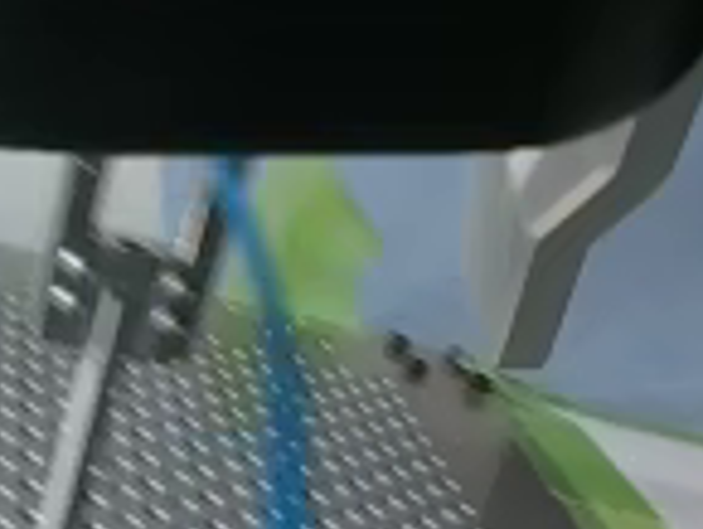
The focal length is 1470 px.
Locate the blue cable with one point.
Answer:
(283,507)

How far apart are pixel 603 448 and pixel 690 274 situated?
31.6 cm

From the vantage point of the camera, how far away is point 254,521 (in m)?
0.47

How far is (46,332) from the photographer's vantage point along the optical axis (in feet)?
0.87

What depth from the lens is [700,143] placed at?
1107 mm

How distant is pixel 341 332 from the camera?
0.70 meters

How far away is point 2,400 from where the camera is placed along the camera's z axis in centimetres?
49.7

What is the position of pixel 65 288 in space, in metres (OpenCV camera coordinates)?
(-0.051, 0.004, 0.263)

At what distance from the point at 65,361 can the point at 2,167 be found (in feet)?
1.74

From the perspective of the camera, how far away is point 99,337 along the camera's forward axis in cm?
26.8

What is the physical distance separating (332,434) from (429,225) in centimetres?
38.9

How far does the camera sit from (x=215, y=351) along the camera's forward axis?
61.8cm

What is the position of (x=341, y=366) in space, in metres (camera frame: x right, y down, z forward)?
(-0.004, 0.045, 0.654)

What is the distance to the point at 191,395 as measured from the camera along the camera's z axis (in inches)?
22.02
